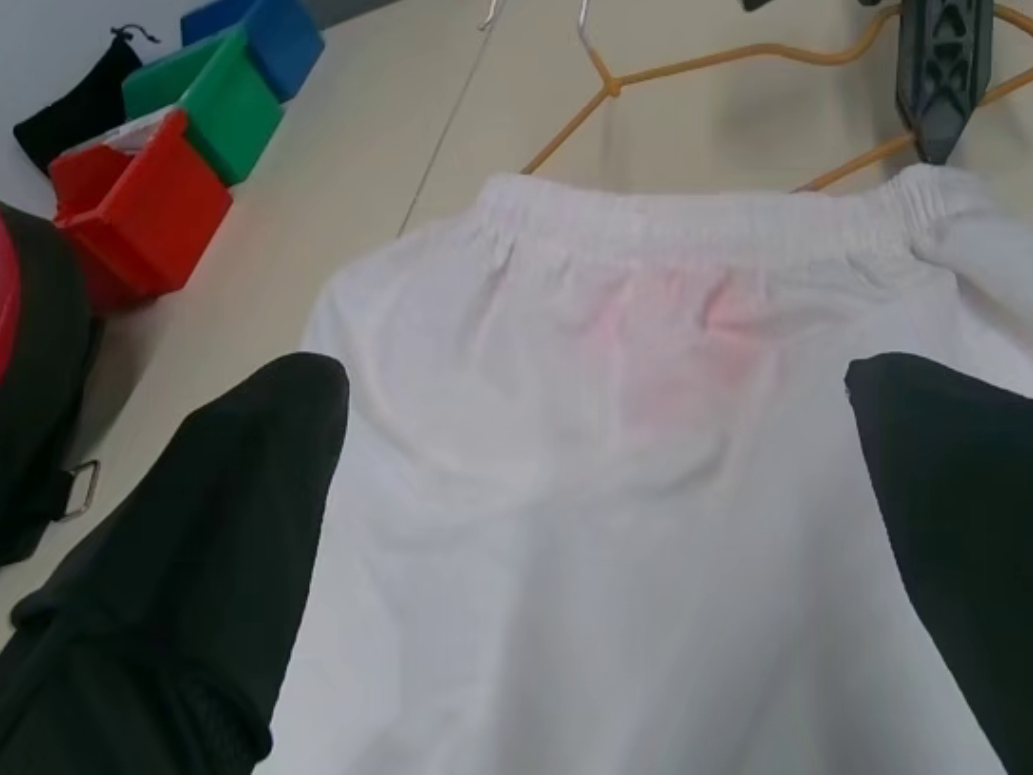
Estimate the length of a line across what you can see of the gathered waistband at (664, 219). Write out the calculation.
True size ≈ 20.1 cm
Edge pixels: (485, 224), (965, 213)
Apparent size = √((965 − 485)² + (224 − 213)²) = 480 px
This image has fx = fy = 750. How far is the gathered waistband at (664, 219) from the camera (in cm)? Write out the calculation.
Distance from the camera = focal length × true size / apparent size = 750 × 20.1 / 480 = 31.4 cm
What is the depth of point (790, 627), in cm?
20.2
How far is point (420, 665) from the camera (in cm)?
24.0
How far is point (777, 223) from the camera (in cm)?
28.7
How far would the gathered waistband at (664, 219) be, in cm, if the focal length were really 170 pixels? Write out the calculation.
Distance from the camera = focal length × true size / apparent size = 170 × 20.1 / 480 = 7.1 cm
